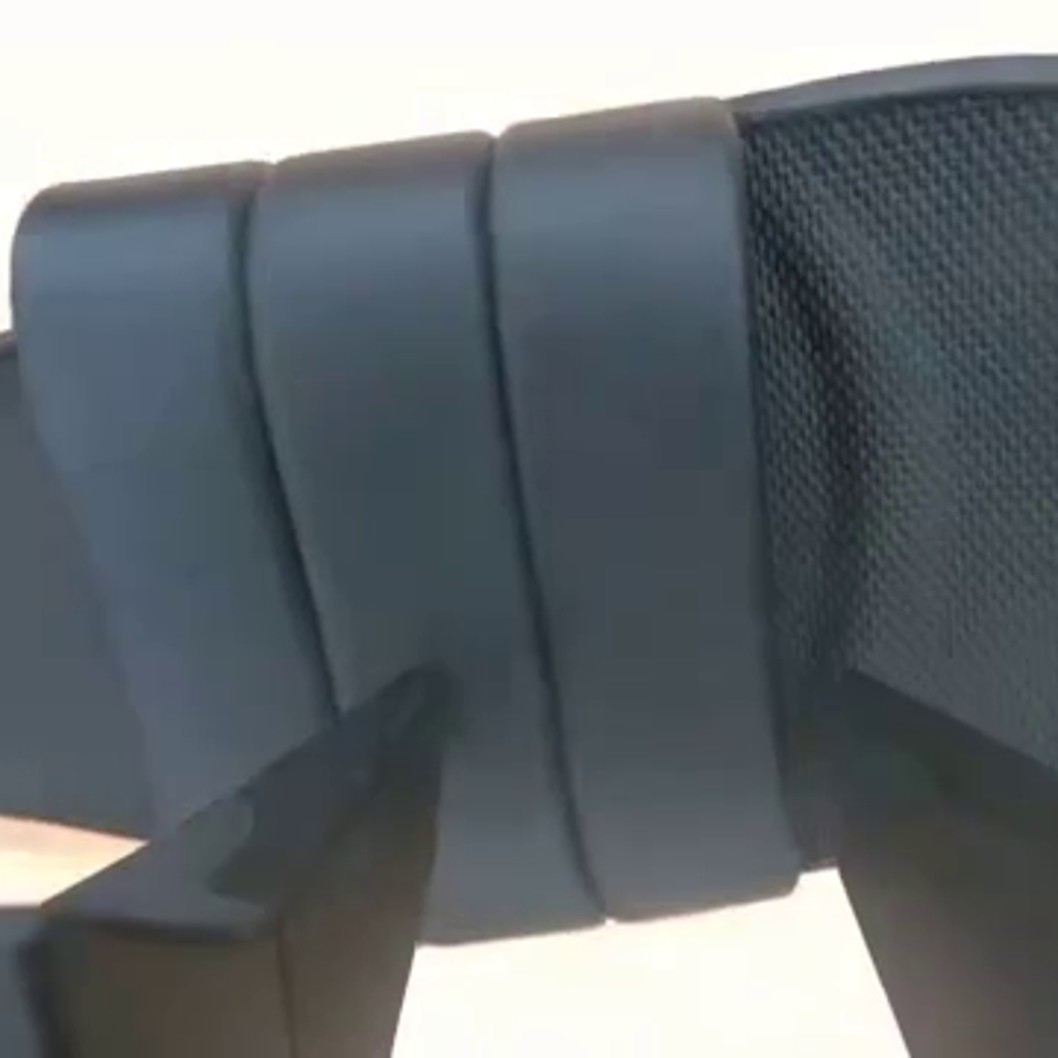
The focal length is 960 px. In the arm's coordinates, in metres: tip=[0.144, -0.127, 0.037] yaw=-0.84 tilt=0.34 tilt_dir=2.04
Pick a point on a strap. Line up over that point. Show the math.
Strap: pixel (598, 847)
Spot straight below the gripper: (648, 696)
Offset right in the image ≈ -0.007 m
Offset up in the image ≈ -0.022 m
Image right, in the arm's axes = (cos(yaw), sin(yaw)) = (cos(-0.84), sin(-0.84)) = (0.667, -0.745)
Image up, in the arm's axes = (-sin(yaw), cos(yaw)) = (0.745, 0.667)
Move = offset right · image right + offset up · image up = -0.007 · (0.667, -0.745) + (-0.022) · (0.745, 0.667) = (-0.021, -0.009) m
Target = tip + move = (0.144, -0.127) + (-0.021, -0.009) = (0.123, -0.136) m
Distance to move = √((-0.021)² + (-0.009)²) = 0.023 m
Lined up already (within 0.02 m)? 0.023 ≥ 0.02, so no
